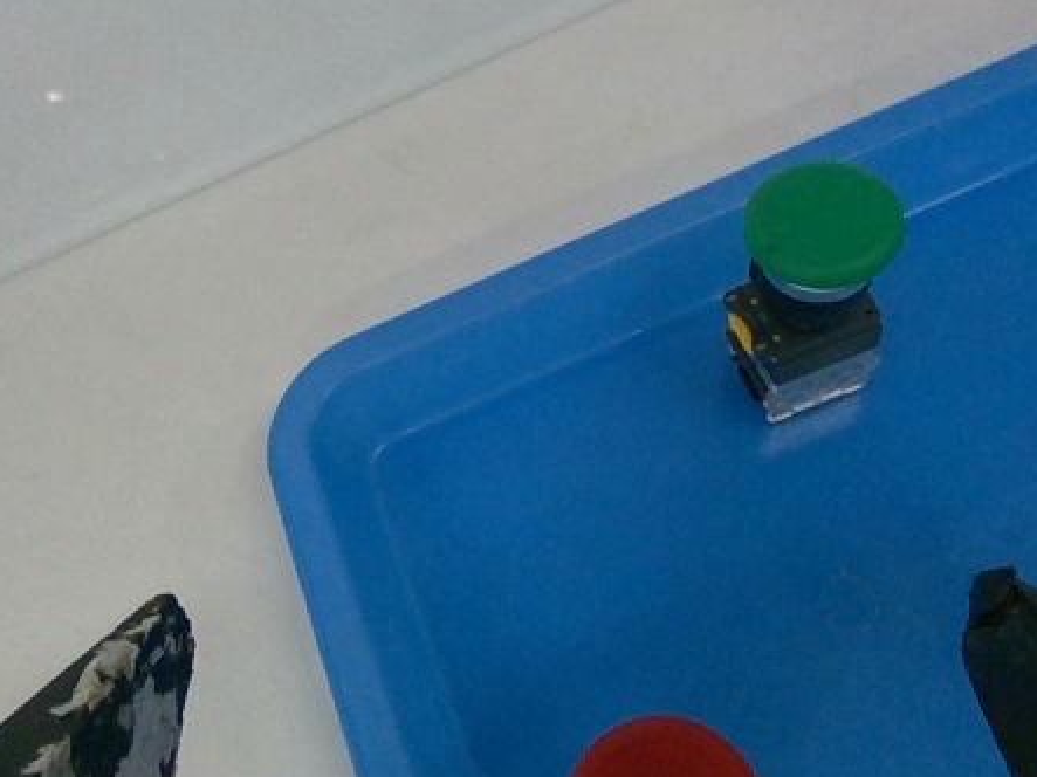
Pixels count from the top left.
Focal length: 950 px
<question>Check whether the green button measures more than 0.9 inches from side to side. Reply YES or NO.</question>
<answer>YES</answer>
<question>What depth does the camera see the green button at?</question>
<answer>8.8 inches</answer>
